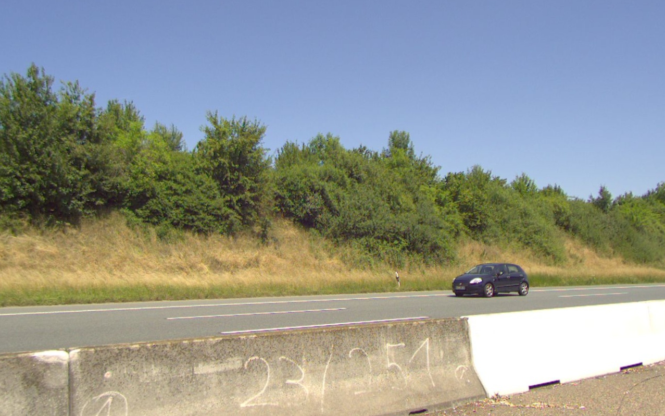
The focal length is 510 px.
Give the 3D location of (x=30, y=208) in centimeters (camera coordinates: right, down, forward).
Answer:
(-1489, -1, 2390)

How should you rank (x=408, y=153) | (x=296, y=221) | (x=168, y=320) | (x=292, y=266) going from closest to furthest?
(x=168, y=320) → (x=292, y=266) → (x=296, y=221) → (x=408, y=153)

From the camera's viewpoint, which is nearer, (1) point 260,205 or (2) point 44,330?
(2) point 44,330

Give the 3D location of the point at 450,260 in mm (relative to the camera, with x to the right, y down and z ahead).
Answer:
(8113, 3546, 36759)

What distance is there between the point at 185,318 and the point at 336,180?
24.8 m

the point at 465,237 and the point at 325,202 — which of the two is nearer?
the point at 325,202

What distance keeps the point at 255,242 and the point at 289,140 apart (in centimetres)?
1684

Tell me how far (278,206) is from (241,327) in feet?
86.6

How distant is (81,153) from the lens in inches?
1012

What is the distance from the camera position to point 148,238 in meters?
26.3

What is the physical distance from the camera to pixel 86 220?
25.5 m

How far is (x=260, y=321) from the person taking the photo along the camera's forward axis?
1165cm

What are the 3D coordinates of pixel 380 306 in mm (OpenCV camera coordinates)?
(1463, 2913, 15925)

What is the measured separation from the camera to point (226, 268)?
26.3 meters

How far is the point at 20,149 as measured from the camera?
920 inches

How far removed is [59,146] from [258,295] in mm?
13079

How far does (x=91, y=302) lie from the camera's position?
17.3m

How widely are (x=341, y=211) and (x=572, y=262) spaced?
899 inches

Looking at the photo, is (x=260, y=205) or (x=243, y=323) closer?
(x=243, y=323)

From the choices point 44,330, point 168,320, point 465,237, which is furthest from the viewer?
point 465,237

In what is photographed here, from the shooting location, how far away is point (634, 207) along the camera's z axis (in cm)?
6334

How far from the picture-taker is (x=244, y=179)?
101ft

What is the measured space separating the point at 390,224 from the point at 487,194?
59.0ft
